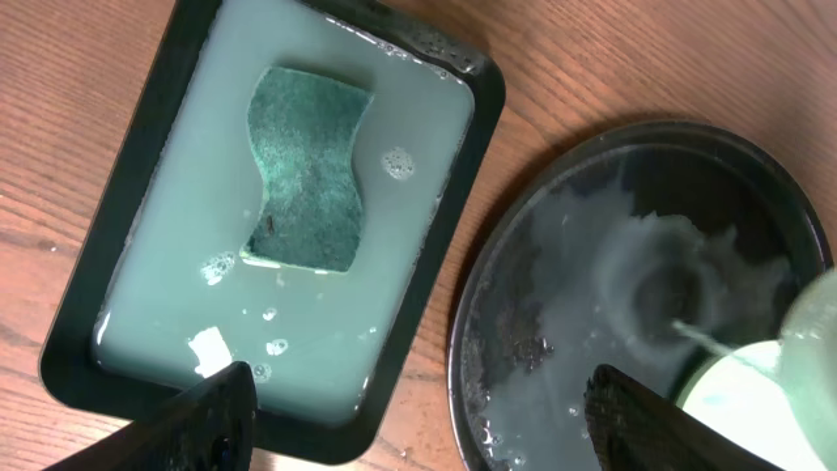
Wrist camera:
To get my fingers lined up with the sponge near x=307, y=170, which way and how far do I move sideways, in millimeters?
Left 66 mm
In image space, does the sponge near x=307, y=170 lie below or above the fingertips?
Above
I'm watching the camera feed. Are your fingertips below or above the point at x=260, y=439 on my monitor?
Above
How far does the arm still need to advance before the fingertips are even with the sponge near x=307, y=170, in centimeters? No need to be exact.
Around 17 cm
